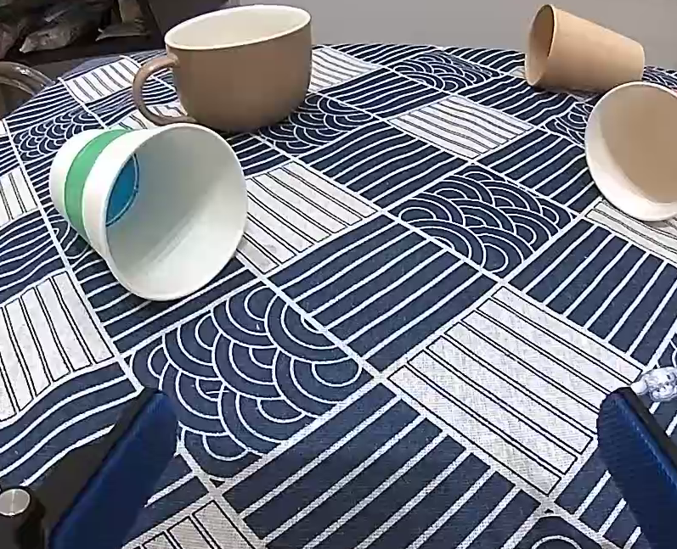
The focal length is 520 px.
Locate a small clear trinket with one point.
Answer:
[662, 383]

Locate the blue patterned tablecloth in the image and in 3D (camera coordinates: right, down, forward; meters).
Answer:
(352,390), at (0.005, 0.043, 0.189)

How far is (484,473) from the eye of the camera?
0.526 ft

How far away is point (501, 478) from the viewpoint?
0.158m

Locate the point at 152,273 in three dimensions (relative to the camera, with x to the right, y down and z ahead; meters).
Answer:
(-0.089, 0.000, 0.240)

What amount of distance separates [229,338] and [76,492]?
0.137 m

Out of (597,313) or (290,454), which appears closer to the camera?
(290,454)

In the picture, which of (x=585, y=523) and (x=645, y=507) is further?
(x=585, y=523)

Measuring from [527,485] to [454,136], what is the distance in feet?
0.776

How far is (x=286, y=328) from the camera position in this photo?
0.214 meters

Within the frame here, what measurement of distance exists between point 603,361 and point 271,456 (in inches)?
5.23

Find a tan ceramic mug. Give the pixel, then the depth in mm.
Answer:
[238,64], 295 mm

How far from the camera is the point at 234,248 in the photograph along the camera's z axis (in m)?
0.244

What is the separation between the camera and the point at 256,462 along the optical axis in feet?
0.556

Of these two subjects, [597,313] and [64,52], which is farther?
[64,52]

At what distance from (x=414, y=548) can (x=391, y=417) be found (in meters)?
0.050

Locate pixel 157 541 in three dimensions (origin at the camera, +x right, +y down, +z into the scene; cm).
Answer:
(-6.0, 8.6, 14.6)

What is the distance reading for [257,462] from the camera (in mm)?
169

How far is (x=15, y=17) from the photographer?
2.400ft

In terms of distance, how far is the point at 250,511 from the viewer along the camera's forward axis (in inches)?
6.13
